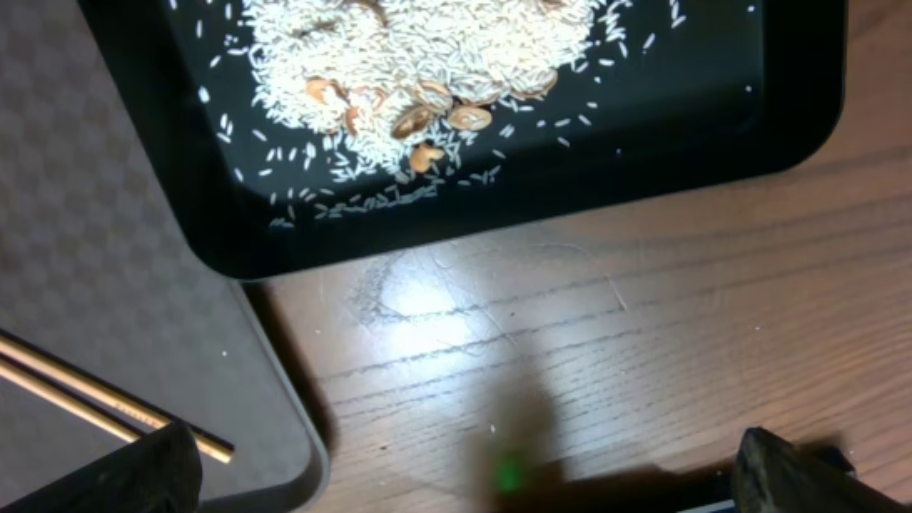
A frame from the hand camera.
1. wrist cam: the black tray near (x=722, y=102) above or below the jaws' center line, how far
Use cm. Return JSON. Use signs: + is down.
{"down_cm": -4.1}
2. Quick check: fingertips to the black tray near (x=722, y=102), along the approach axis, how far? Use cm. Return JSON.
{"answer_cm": 17.9}
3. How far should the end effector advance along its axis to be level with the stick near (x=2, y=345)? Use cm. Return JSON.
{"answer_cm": 18.9}
